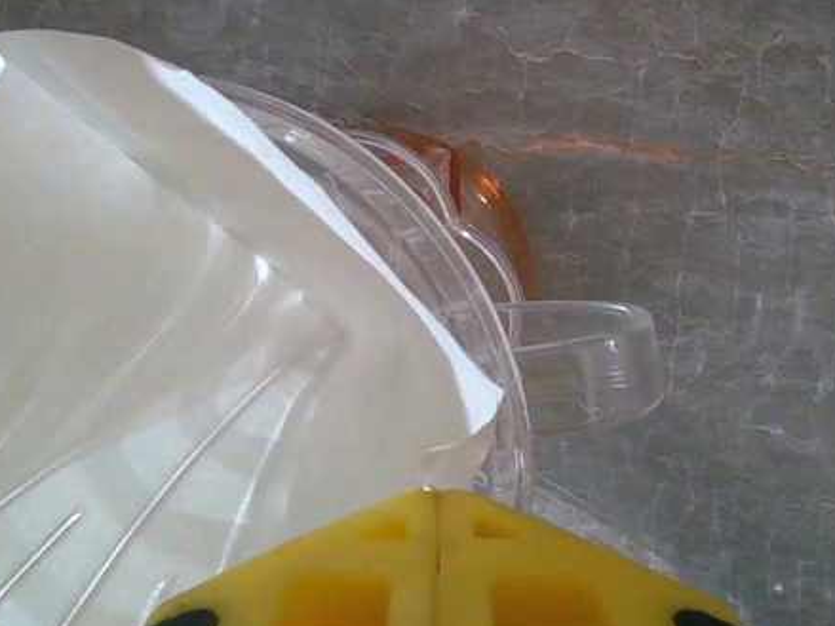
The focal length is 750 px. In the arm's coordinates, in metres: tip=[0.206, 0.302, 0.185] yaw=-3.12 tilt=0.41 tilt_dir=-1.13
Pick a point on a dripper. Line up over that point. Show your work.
Dripper: pixel (584, 362)
Spot straight below the gripper: (529, 313)
Gap right in the image: about 0.020 m
Gap up in the image: about -0.017 m
Image right, in the arm's axes = (cos(yaw), sin(yaw)) = (cos(-3.12), sin(-3.12)) = (-1.000, -0.022)
Image up, in the arm's axes = (-sin(yaw), cos(yaw)) = (0.022, -1.000)
Move = gap right * image right + gap up * image up = 0.020 * (-1.000, -0.022) + (-0.017) * (0.022, -1.000) = (-0.020, 0.017) m
Target = tip + move = (0.206, 0.302) + (-0.020, 0.017) = (0.186, 0.319) m
Distance to move = sqrt((-0.020)^2 + 0.017^2) = 0.026 m
Already lined up (within 0.02 m)? 0.026 >= 0.02, so no
